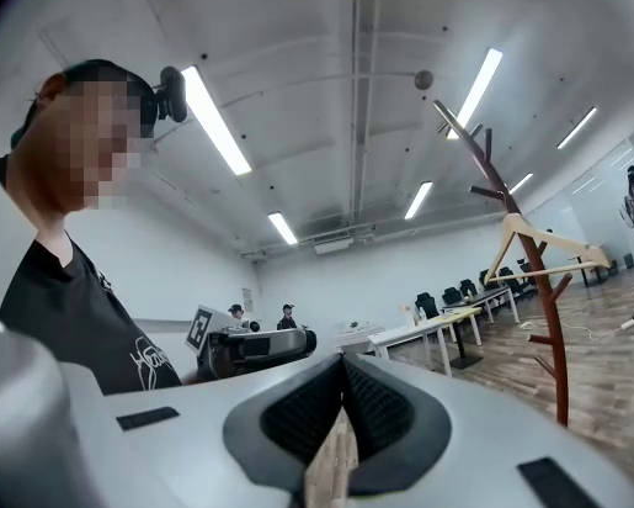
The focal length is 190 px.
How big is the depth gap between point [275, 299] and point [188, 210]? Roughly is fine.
1.9 m

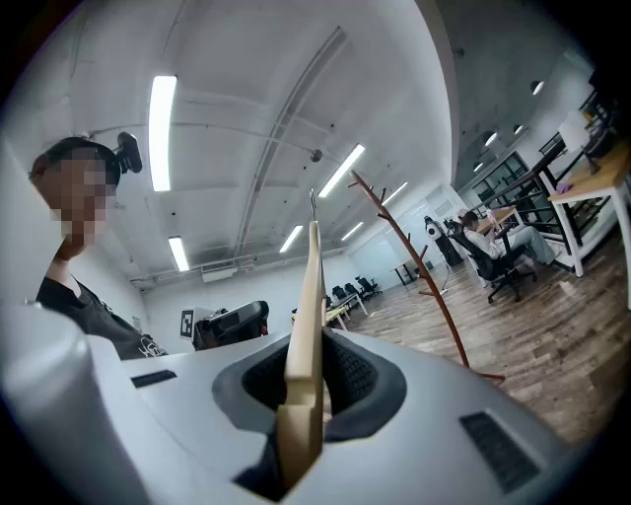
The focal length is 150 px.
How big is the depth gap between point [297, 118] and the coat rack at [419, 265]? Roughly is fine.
1.1 m

